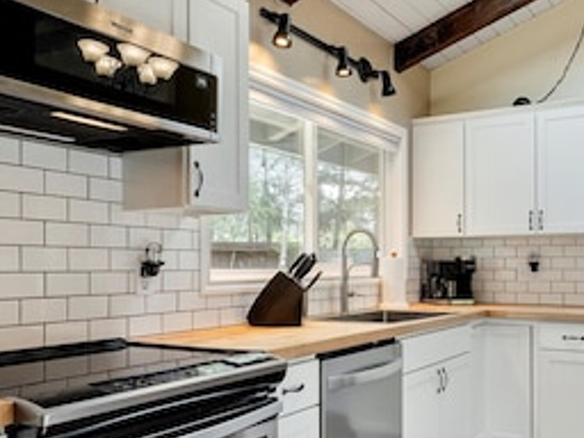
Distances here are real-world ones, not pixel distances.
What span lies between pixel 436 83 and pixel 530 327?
6.22ft

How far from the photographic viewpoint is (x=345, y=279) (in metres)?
3.44

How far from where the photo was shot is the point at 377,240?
414cm

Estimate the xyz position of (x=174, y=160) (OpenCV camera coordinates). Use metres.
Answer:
(-0.37, -0.18, 2.25)

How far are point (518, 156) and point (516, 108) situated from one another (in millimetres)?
293

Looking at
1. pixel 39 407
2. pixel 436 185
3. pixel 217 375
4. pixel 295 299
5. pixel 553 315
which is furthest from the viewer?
pixel 436 185

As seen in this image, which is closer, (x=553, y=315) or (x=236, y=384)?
(x=236, y=384)

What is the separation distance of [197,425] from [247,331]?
0.93 metres

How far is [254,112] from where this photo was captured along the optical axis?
3.11m

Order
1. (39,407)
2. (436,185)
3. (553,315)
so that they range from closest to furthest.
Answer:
(39,407) → (553,315) → (436,185)

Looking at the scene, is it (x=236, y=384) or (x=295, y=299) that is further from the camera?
(x=295, y=299)

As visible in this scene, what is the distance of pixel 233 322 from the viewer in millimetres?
2806

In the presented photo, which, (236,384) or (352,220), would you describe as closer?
(236,384)

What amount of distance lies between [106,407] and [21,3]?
3.07 feet

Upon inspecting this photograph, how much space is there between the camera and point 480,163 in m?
4.02

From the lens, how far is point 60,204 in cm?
217

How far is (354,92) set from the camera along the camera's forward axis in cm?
373

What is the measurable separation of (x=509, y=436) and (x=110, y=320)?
241cm

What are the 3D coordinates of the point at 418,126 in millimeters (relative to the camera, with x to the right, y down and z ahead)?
(849, -594, 4282)

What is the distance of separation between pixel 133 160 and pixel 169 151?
18cm

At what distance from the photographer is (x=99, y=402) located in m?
1.39

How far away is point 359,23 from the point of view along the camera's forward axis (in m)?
3.82

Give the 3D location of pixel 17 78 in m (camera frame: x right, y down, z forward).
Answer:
(-0.61, -0.31, 1.59)
